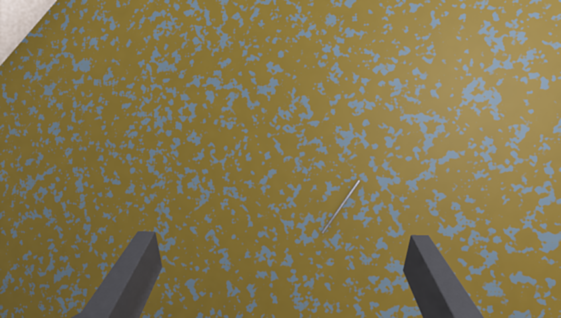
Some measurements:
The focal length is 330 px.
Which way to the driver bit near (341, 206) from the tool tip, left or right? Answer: Right.
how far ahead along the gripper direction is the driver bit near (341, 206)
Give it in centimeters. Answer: 22.6 cm.
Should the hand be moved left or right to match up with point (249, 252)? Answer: Left.
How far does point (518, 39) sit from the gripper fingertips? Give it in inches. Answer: 15.7 in.
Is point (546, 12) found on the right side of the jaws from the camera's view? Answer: Yes.
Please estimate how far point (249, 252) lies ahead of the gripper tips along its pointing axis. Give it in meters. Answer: 0.217 m.
